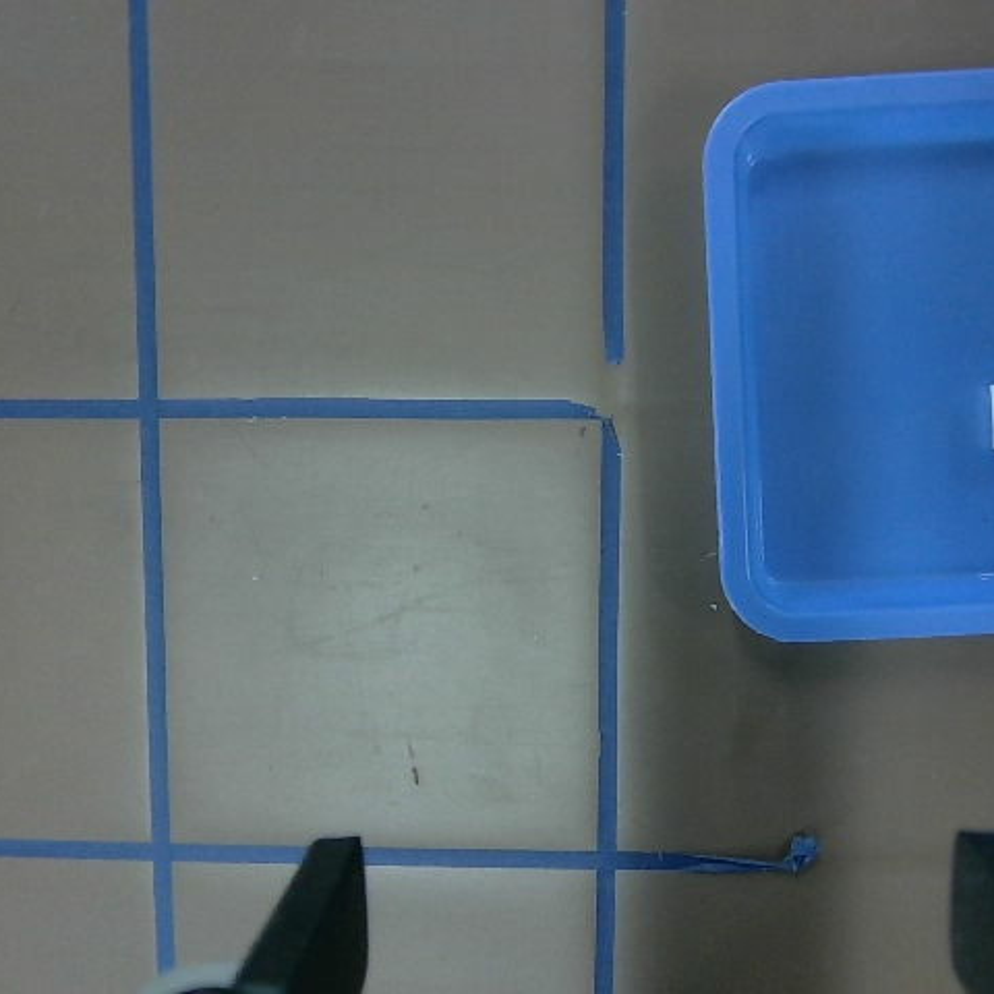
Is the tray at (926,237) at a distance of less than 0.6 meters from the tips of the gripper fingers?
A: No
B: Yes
B
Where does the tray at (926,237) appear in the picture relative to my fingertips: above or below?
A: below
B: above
B
